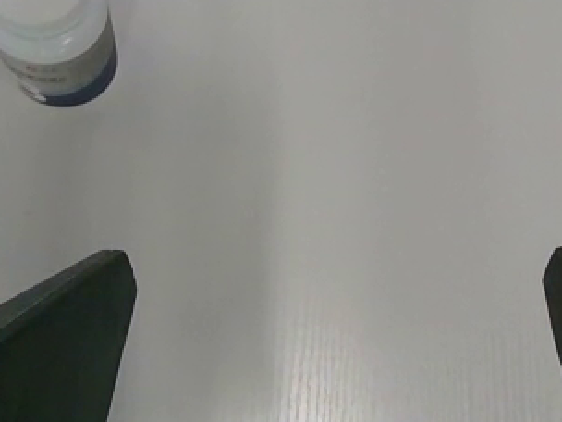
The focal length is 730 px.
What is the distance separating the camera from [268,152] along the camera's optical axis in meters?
0.368

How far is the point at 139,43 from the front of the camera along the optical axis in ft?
1.214

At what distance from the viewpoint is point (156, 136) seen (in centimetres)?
36.2

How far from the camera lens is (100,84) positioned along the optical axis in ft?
1.136

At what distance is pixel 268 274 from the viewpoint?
1.171 ft

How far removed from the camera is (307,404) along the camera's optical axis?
348 millimetres

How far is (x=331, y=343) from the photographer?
13.96 inches

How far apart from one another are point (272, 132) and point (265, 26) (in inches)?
2.29

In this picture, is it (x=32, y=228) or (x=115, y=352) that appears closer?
(x=115, y=352)

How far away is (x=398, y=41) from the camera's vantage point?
38.9 cm

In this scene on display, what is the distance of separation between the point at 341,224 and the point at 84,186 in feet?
0.414

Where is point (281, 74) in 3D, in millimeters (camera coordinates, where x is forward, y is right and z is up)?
(377, 1, 71)

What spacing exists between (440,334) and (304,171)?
10.8 centimetres

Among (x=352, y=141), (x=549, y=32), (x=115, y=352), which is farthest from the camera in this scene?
(x=549, y=32)

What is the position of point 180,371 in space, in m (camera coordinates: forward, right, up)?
(0.343, -0.046, -0.074)

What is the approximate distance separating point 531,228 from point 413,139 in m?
0.080

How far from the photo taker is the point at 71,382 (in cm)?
12.1

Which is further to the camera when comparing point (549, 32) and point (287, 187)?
point (549, 32)

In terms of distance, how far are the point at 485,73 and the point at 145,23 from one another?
18.5cm

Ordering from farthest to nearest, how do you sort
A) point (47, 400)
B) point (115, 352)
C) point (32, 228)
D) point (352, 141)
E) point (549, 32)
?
point (549, 32) → point (352, 141) → point (32, 228) → point (115, 352) → point (47, 400)

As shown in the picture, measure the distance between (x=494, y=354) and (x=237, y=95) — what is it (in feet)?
0.611

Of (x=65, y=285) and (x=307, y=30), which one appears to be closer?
(x=65, y=285)

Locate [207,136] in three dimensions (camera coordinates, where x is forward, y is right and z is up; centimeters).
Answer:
(36.6, -3.6, 3.8)
